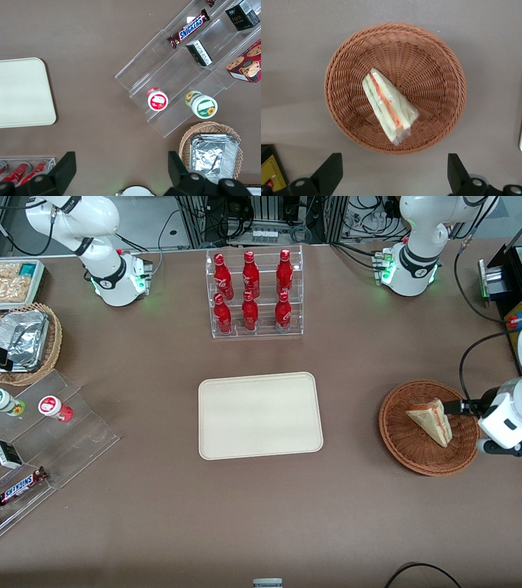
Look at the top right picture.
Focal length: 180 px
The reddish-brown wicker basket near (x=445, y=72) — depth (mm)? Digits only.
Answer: 379
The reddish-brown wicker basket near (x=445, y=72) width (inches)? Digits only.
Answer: 11.3
